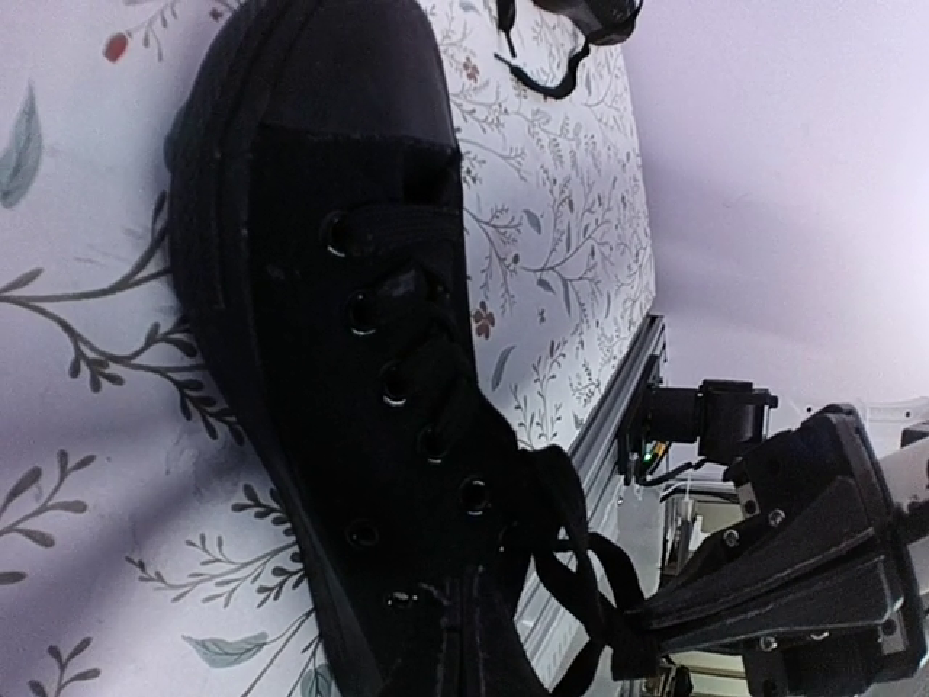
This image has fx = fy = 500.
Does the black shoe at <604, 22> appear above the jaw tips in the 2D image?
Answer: yes
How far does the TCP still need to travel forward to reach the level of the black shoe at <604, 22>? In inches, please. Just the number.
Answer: 14.2
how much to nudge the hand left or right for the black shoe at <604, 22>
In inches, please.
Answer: 4.7 right
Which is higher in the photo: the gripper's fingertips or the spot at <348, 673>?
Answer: the gripper's fingertips
